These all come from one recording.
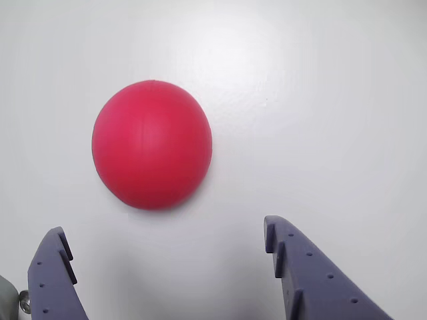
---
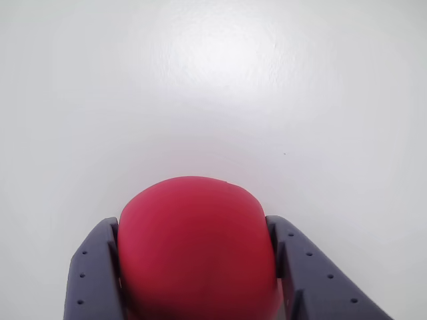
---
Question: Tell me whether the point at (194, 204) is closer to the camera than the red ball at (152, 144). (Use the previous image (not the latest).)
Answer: No.

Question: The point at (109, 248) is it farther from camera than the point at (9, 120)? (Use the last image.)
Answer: No.

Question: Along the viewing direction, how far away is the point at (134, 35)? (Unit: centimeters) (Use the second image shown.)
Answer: 16.0 centimetres.

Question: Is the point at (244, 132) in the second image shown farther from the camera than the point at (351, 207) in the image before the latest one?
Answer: No.

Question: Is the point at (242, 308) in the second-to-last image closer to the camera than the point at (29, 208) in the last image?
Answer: No.

